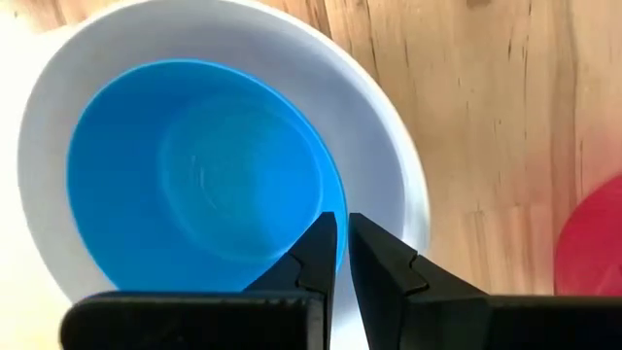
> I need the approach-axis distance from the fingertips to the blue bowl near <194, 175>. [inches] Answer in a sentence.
Looking down the gripper's axis, the fingertips are behind the blue bowl near <194, 175> by 2.3 in.
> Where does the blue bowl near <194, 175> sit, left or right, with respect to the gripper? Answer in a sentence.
With respect to the fingers, the blue bowl near <194, 175> is located on the left.
